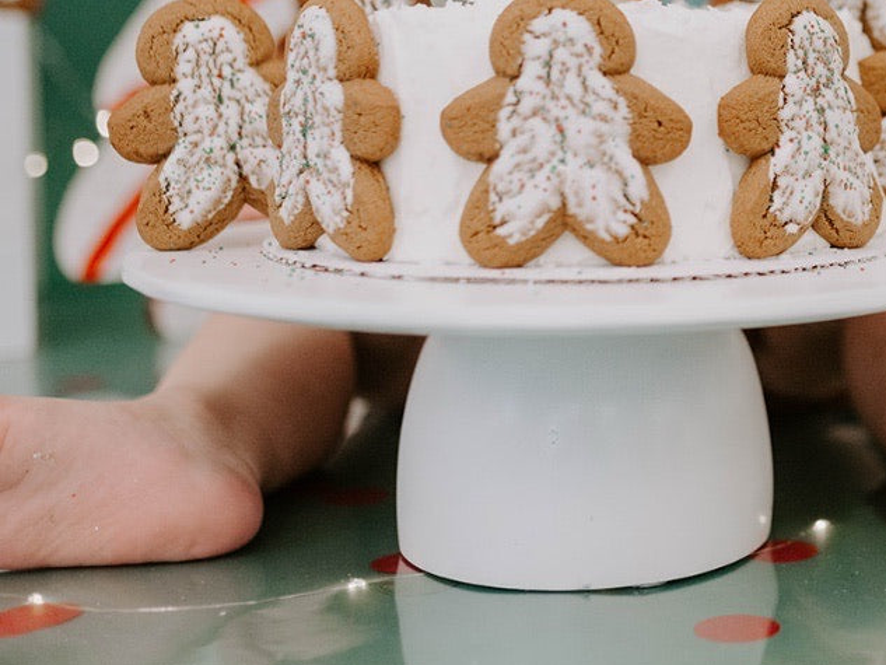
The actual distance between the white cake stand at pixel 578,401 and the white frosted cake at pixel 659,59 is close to 11.4 centimetres.
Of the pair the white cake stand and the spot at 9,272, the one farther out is the spot at 9,272.
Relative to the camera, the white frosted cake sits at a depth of 64.6 centimetres.
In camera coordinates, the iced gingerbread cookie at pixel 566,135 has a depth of 62.0 centimetres.
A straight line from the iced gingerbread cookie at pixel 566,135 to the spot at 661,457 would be 11.3 centimetres long.
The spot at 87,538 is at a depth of 66.2 centimetres.
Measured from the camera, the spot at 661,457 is 65.2 centimetres away.
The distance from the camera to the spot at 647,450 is 65.1 centimetres.
